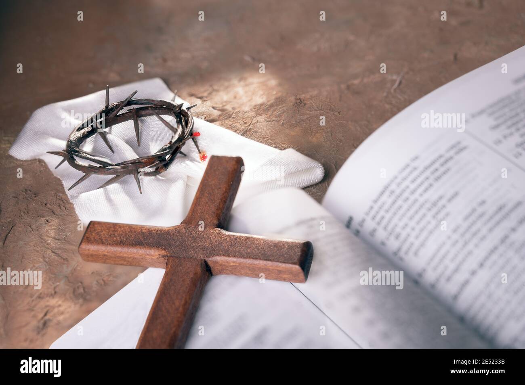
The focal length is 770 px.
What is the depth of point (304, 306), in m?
0.259
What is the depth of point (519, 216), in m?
0.247
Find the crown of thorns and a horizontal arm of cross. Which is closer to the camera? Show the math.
Crown of thorns: pixel (131, 114), depth ≈ 34.3 cm
Horizontal arm of cross: pixel (197, 247), depth ≈ 26.9 cm
Comparison: 26.9 < 34.3
Answer: horizontal arm of cross
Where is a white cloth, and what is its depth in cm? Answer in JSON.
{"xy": [154, 134], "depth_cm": 34.4}
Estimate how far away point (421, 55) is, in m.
0.380
